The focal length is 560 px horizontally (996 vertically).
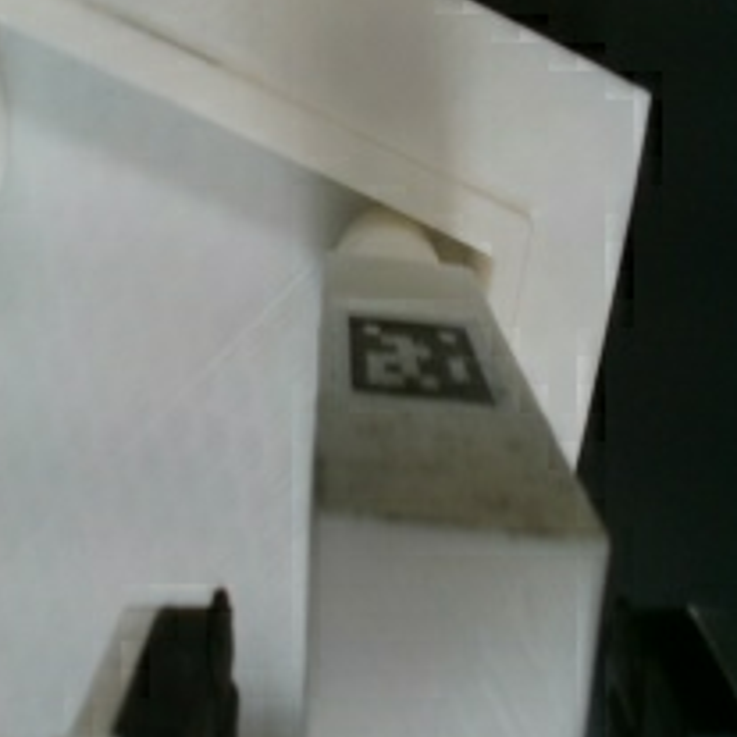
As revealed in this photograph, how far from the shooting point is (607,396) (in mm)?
159

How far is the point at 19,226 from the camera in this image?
0.147 metres

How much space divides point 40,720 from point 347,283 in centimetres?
12.9

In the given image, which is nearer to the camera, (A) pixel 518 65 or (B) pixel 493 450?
(B) pixel 493 450

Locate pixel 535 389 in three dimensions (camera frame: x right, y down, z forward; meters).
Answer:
(0.039, 0.003, 0.129)

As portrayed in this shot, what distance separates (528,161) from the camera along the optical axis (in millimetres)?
121

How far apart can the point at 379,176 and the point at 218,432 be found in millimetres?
66

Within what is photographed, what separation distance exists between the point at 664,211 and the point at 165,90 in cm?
12.6

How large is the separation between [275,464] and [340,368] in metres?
0.082

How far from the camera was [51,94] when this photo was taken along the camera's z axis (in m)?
0.141

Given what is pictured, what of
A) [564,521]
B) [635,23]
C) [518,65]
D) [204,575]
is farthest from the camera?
[204,575]

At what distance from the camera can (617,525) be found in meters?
0.166

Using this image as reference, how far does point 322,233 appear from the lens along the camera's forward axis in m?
0.148

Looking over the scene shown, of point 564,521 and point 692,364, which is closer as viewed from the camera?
point 564,521

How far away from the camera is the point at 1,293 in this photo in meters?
0.150

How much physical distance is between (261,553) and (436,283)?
77mm

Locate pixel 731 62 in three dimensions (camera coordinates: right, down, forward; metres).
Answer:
(0.095, -0.045, 0.144)

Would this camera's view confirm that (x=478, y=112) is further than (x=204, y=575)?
No

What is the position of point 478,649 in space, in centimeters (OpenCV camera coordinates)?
(1.2, 1.7, 5.9)

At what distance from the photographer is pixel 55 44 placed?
11.7 centimetres

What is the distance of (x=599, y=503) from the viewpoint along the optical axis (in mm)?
164

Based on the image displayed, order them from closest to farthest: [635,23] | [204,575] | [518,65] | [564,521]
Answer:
[564,521], [518,65], [635,23], [204,575]

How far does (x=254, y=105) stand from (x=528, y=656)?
8.6 centimetres
